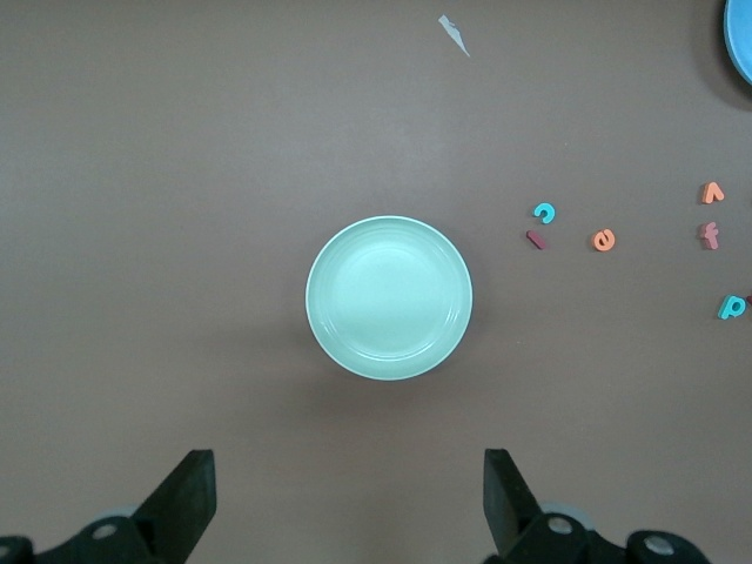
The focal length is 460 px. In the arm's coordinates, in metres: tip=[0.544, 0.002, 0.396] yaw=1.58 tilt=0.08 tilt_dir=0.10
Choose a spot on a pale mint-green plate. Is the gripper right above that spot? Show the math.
Pale mint-green plate: pixel (390, 288)
Going straight down, the gripper lands at: (368, 283)
Gap right in the image ≈ 0.027 m
Gap up in the image ≈ -0.006 m
Image right, in the arm's axes = (cos(yaw), sin(yaw)) = (cos(1.58), sin(1.58)) = (-0.009, 1.000)
Image up, in the arm's axes = (-sin(yaw), cos(yaw)) = (-1.000, -0.009)
Move = gap right · image right + gap up · image up = 0.027 · (-0.009, 1.000) + (-0.006) · (-1.000, -0.009) = (0.006, 0.027) m
Target = tip + move = (0.544, 0.002) + (0.006, 0.027) = (0.550, 0.029) m
Length of the move = √(0.006² + 0.027²) = 0.028 m
Lined up (within 0.02 m)? 0.028 ≥ 0.02, so no
